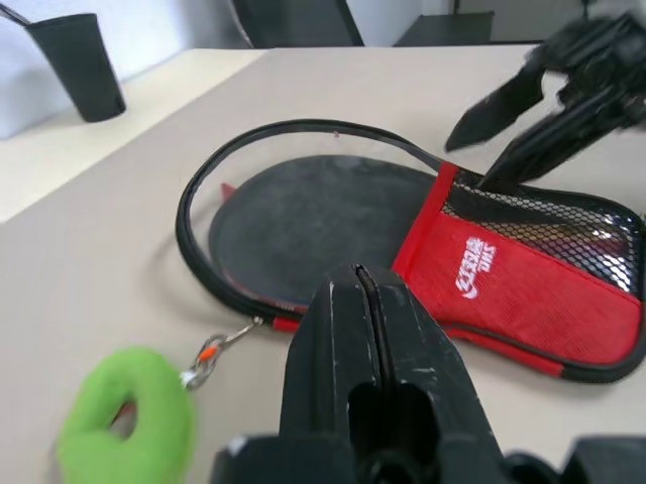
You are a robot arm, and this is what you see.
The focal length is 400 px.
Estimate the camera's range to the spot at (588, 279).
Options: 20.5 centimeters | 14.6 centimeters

20.5 centimeters

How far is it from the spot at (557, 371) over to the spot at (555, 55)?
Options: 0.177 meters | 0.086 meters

0.177 meters

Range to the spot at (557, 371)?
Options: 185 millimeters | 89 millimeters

185 millimeters

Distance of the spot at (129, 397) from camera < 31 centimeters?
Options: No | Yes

Yes

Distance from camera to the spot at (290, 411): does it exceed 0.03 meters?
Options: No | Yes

Yes

